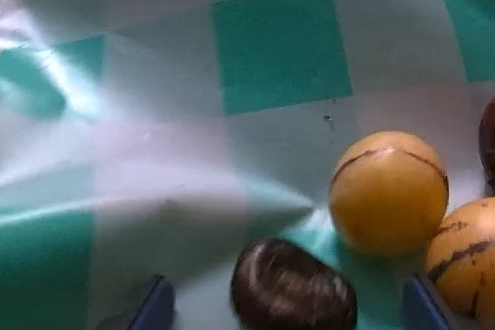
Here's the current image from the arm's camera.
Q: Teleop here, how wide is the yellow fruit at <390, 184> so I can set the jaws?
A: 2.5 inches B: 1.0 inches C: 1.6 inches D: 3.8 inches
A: C: 1.6 inches
